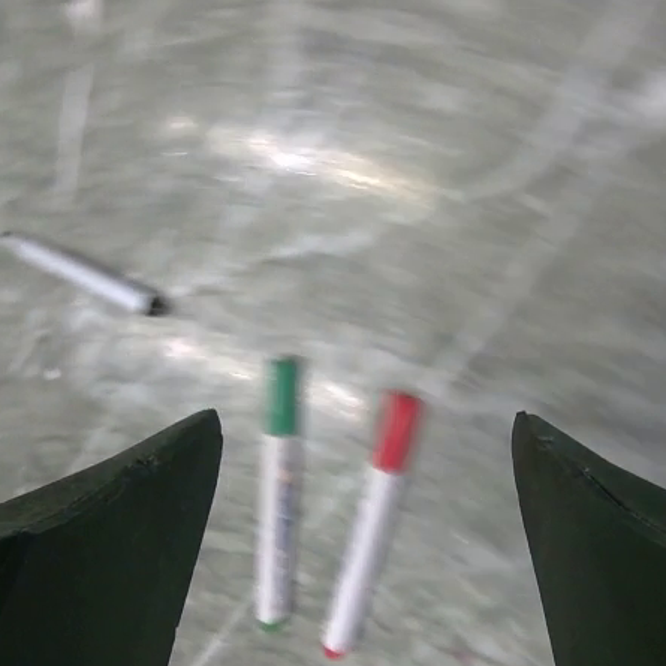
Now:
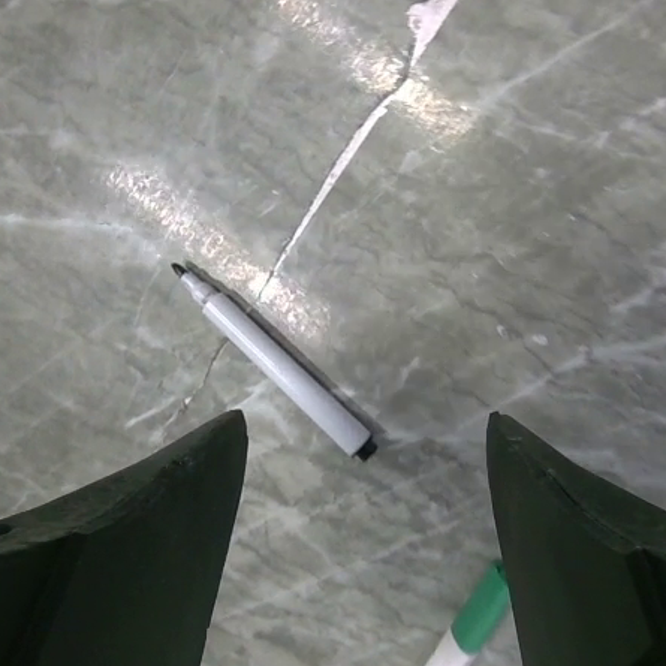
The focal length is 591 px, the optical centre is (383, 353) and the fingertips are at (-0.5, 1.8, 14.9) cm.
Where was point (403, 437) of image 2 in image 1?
[179, 292]
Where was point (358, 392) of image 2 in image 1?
[142, 272]
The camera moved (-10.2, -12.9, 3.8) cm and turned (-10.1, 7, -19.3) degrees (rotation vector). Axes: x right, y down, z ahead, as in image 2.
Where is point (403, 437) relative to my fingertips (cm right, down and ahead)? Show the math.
Same point in image 1: (179, 292)
Lens distortion: small
Without the rotation = (179, 292) rotated by (10.1, -7, 19.3) degrees = (138, 95)
Shift in y = 95 - 437 = -342 px
Pixels from centre = 95 - 353 = -258 px
Depth = (focal length · move down - pixels from centre · move ahead) / shift = (591 · (-12.9) - (-258) · 3.8) / (-342) = (-7623.9 - (-980.4)) / (-342) = -6643.5 / (-342) = 19.4 cm
Right of the camera = (x - centre x) · depth / focal length = (403 - 383) · 19.4 / 591 = 0.7 cm
Down from the camera = (y - centre y) · depth / focal length = (437 - 353) · 19.4 / 591 = 2.8 cm
From the fingertips = (right, down, depth) - fingertips = (0.7, 2.8, 19.4) - (-0.5, 1.8, 14.9) = (1.2, 1.0, 4.5) cm
Between the fingers? no
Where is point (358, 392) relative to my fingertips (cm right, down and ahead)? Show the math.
Same point in image 1: (142, 272)
Lens distortion: small
Without the rotation = (142, 272) rotated by (10.1, -7, 19.3) degrees = (103, 57)
Shift in y = 57 - 392 = -335 px
Pixels from centre = 57 - 353 = -296 px
Depth = (focal length · move down - pixels from centre · move ahead) / shift = (591 · (-12.9) - (-296) · 3.8) / (-335) = (-7623.9 - (-1124.8)) / (-335) = -6499.1 / (-335) = 19.4 cm
Right of the camera = (x - centre x) · depth / focal length = (358 - 383) · 19.4 / 591 = -0.8 cm
Down from the camera = (y - centre y) · depth / focal length = (392 - 353) · 19.4 / 591 = 1.3 cm
From the fingertips = (right, down, depth) - fingertips = (-0.8, 1.3, 19.4) - (-0.5, 1.8, 14.9) = (-0.3, -0.5, 4.5) cm
Between the fingers? no
